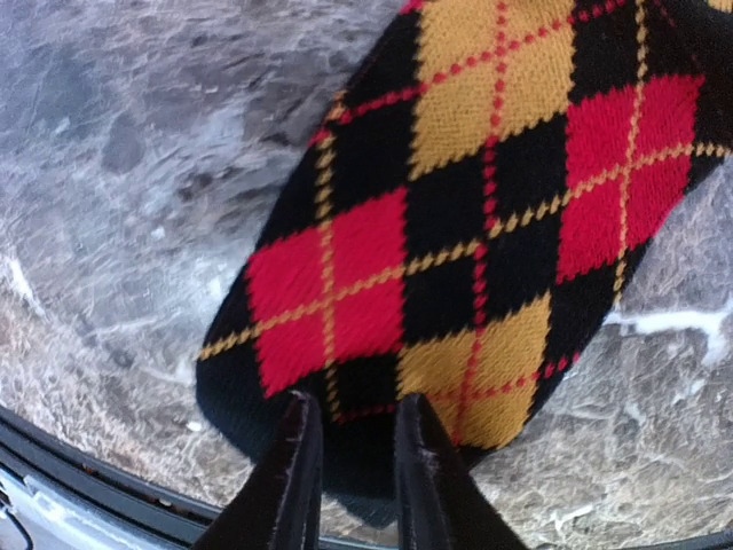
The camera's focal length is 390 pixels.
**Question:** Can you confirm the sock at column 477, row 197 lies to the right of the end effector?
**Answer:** yes

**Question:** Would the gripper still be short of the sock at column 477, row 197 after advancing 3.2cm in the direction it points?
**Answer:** no

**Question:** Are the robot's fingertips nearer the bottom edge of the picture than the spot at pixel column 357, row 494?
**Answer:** no

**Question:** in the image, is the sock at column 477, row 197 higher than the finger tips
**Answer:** yes

